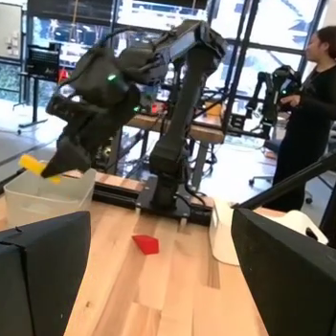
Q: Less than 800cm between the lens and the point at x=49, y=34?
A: Yes.
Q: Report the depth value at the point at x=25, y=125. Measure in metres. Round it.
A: Approximately 4.23m.
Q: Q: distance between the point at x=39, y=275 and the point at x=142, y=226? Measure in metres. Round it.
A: Approximately 0.62m.
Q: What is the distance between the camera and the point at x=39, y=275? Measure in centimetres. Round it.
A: Approximately 6cm.
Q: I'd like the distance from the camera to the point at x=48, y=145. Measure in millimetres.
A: Approximately 3840mm.
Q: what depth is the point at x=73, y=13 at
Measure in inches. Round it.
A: Approximately 165in.
